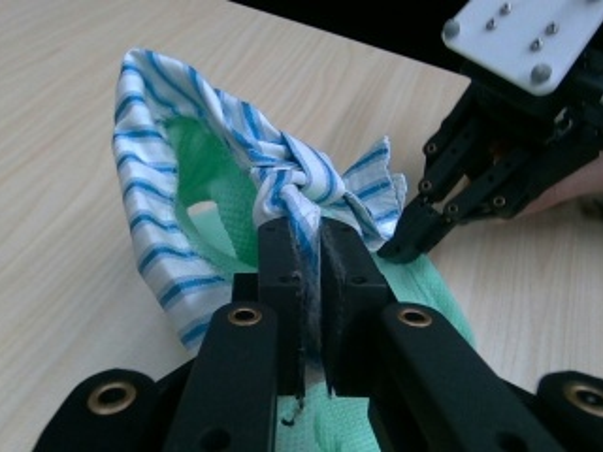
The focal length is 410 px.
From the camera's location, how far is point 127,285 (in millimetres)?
220

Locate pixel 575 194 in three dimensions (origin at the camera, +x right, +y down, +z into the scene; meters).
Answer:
(0.151, -0.017, 0.237)

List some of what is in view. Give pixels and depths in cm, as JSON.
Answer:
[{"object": "green fabric", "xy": [430, 287], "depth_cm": 24.3}]

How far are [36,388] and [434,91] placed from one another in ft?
1.227

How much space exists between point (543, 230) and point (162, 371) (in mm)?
263

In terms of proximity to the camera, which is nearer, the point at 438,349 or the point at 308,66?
the point at 438,349

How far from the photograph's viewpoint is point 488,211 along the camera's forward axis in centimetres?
22.4

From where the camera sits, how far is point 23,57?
0.330m

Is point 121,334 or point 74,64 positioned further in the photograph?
point 74,64

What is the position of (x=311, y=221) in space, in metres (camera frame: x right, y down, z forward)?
(0.003, -0.001, 0.112)

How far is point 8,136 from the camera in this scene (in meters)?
0.273

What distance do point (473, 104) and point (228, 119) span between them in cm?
15.1

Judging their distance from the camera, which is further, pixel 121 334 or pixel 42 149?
pixel 42 149

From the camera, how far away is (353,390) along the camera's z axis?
3.27 inches

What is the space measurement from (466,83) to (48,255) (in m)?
0.378

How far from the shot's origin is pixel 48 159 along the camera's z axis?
0.266 meters

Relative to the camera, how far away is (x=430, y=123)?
35.3 centimetres

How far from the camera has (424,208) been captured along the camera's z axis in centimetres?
23.1
